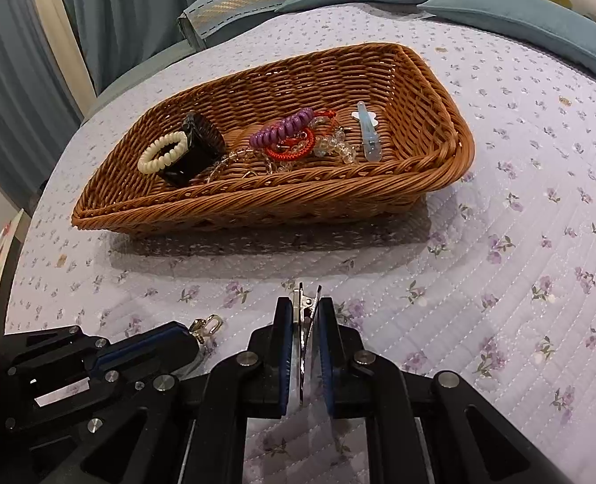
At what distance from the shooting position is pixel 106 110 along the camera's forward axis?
661 millimetres

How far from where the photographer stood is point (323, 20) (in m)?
0.556

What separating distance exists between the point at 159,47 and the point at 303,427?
2.407 metres

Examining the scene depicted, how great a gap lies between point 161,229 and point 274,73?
17.6 centimetres

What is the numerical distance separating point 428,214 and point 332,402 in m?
0.125

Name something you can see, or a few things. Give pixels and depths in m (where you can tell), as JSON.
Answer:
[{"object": "silver metal hair clip", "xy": [306, 295]}, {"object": "pale blue clip", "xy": [368, 136], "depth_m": 0.176}]

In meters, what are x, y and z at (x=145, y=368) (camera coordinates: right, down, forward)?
(-0.069, 0.057, 0.100)

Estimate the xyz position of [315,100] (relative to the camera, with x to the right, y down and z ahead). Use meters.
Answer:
(0.016, -0.134, 0.234)

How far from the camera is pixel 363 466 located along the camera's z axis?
0.083m

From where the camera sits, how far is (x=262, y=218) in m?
0.156

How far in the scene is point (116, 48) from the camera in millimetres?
1318

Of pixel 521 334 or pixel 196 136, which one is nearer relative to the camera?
pixel 521 334

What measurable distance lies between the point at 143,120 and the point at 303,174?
249mm

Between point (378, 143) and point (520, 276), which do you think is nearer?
point (520, 276)

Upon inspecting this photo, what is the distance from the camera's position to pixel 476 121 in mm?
192

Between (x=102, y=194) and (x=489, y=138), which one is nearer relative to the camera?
(x=489, y=138)

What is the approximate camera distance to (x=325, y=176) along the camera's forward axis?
10.8 cm

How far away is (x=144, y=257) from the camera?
7.68 inches
